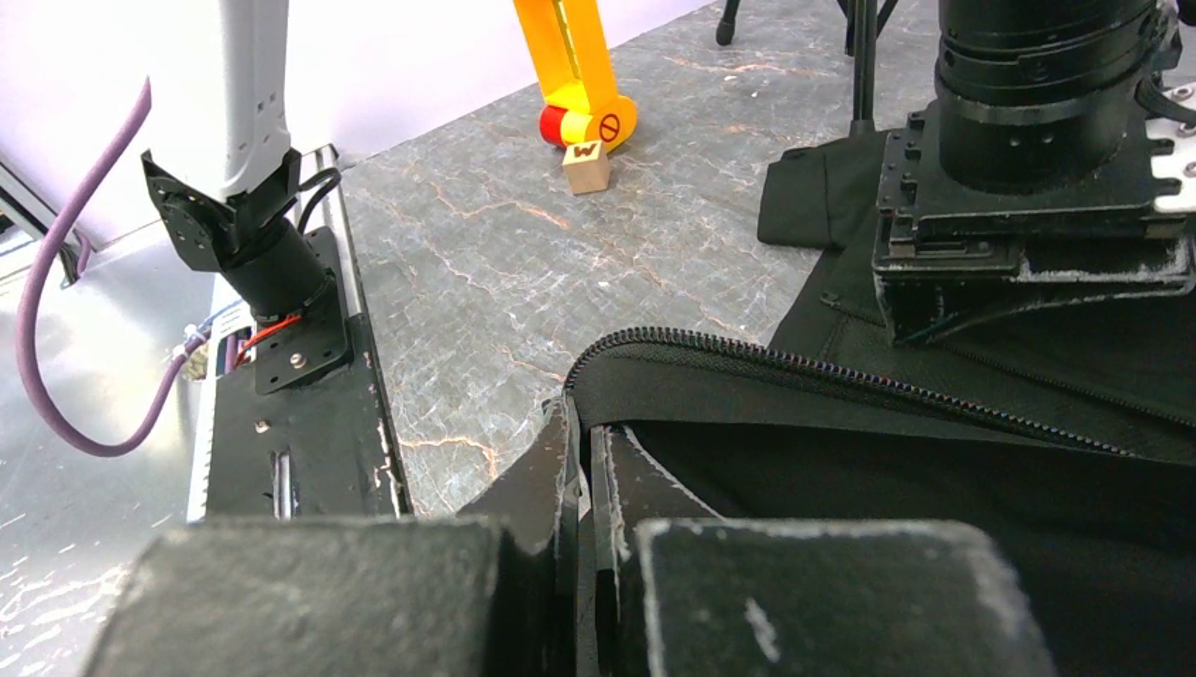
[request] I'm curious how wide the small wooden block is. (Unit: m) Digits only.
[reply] 0.036
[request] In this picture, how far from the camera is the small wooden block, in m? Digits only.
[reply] 0.485
